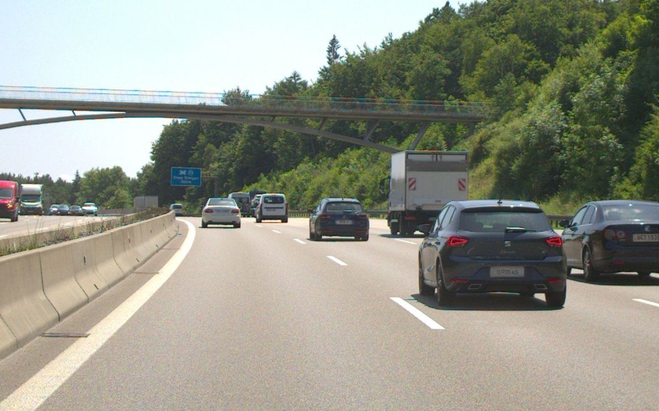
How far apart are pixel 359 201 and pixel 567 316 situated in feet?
117

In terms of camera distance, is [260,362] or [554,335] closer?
[260,362]

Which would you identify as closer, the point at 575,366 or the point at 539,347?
the point at 575,366

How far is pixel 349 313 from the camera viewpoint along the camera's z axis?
72.4 feet

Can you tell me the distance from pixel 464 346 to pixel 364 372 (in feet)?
9.40

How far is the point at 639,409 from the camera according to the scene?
1259 centimetres

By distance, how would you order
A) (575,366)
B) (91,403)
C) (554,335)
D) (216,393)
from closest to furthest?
(91,403), (216,393), (575,366), (554,335)

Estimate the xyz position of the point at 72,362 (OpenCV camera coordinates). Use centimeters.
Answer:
(-229, 138, 1558)

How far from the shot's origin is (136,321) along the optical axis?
20.1 m

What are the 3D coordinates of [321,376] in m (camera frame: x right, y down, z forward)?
(-0.07, 1.41, 14.59)

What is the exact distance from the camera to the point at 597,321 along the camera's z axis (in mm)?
20823

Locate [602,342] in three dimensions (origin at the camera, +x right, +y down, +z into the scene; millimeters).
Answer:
(2820, 1405, 18246)

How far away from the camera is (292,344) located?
1764 centimetres

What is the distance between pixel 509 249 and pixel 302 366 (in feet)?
23.0

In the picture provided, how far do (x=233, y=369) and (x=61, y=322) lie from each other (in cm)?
434

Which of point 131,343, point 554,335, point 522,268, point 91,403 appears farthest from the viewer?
point 522,268

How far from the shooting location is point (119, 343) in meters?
17.5

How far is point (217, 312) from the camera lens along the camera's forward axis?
72.1 feet

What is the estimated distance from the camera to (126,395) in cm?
1310

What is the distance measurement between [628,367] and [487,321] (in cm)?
532

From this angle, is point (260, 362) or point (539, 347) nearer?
point (260, 362)

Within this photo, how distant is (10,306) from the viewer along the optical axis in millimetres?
16309

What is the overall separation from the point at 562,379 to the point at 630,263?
14986 mm
